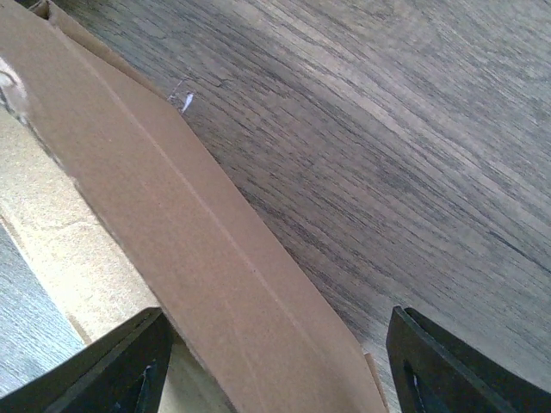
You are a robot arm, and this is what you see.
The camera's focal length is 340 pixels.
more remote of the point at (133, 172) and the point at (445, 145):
the point at (445, 145)
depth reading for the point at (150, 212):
9 cm
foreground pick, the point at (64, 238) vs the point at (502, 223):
the point at (64, 238)
